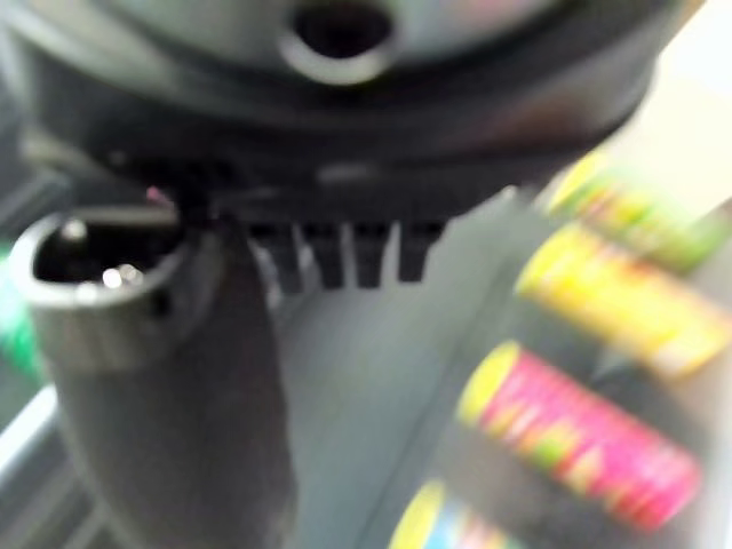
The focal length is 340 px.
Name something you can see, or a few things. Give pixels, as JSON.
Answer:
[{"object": "yellow-orange can", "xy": [622, 302]}, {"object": "pink can", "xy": [583, 440]}]

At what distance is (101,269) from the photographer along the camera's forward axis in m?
0.063

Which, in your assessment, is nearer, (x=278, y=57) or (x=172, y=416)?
(x=278, y=57)

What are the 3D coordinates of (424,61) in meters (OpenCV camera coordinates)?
(0.007, -0.026, 0.040)

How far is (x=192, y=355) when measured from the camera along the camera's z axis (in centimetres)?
6.0

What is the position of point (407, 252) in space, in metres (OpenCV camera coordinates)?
(0.014, -0.011, 0.112)

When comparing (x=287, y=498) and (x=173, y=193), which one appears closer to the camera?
(x=173, y=193)

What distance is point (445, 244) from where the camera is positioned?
57.3 cm

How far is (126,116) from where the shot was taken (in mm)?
45

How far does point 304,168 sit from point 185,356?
3.7 centimetres

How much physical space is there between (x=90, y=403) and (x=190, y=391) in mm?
15

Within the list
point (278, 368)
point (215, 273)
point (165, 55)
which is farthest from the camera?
point (278, 368)

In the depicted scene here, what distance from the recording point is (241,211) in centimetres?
6.6

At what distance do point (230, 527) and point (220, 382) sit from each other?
3.8 centimetres

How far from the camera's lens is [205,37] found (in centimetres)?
3.8

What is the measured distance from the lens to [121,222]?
6.0cm

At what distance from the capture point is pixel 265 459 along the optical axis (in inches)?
3.21
